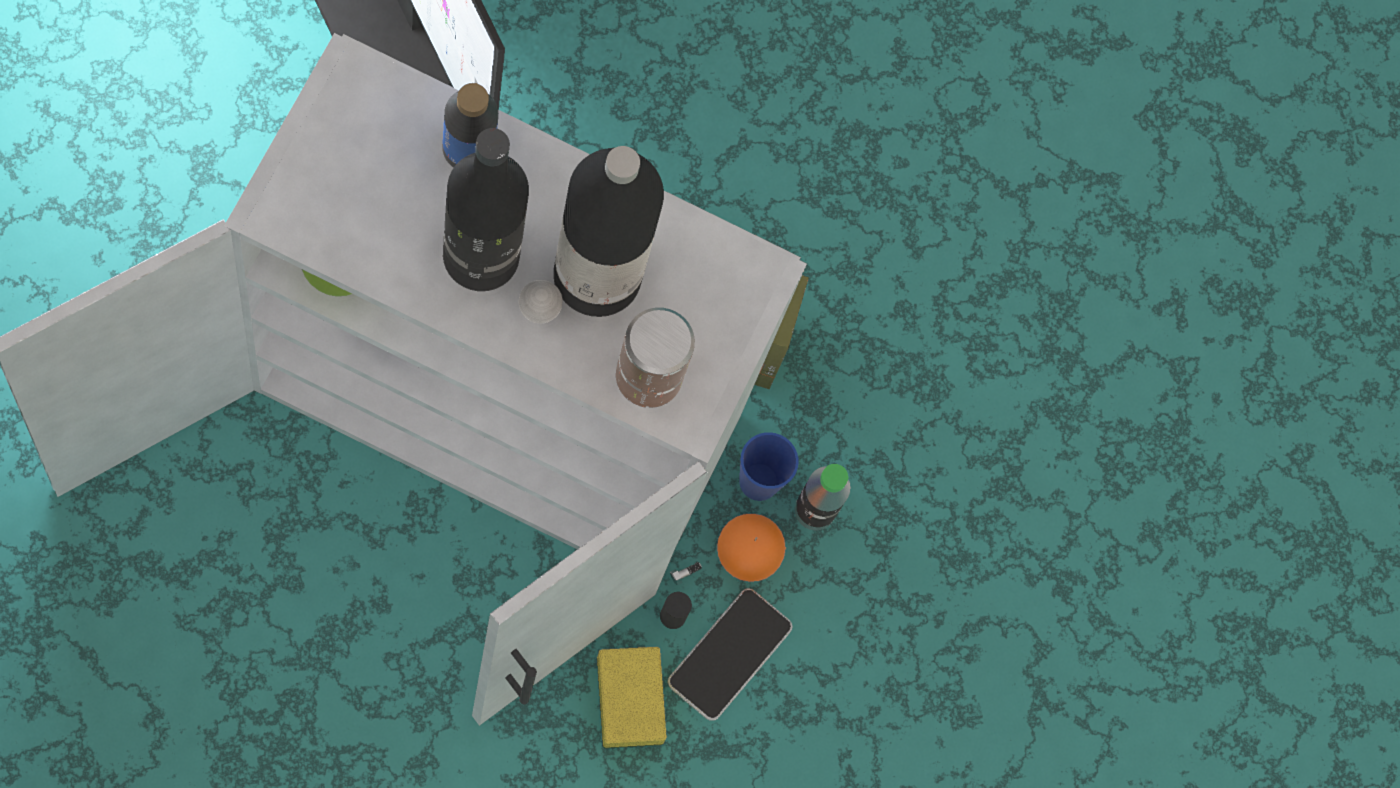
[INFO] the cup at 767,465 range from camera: 3.40 meters.
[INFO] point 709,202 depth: 3.49 meters.
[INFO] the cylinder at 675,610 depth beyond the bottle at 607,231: 0.66 meters.
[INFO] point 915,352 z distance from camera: 3.46 meters.
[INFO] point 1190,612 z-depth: 3.41 meters.
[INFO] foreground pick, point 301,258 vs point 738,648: Point 301,258.
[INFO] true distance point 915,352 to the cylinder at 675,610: 0.45 meters.
